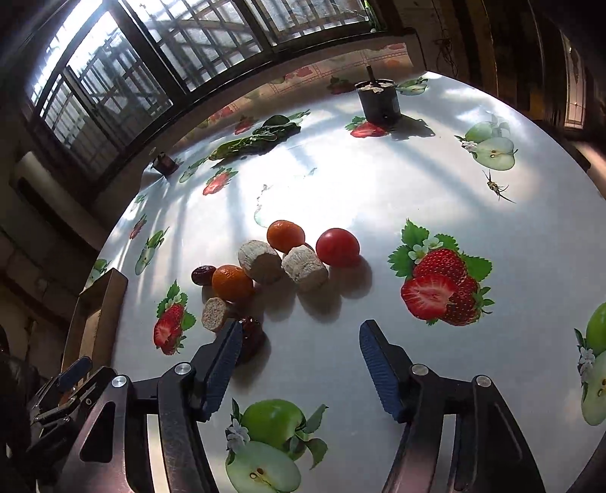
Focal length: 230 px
Is the beige chunk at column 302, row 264 too wide to fit in a gripper that opens to 5 cm? (Y/N) N
Estimate the width of the tomato at column 337, row 247: is it below 2 cm? (Y/N) N
From the tomato at column 337, row 247, in which camera directions and by how much does the beige chunk at column 302, row 264 lie? Left/right, up/down, forward/back please. Use centimeters. left by 2.6 cm; down by 1.2 cm; forward by 0.2 cm
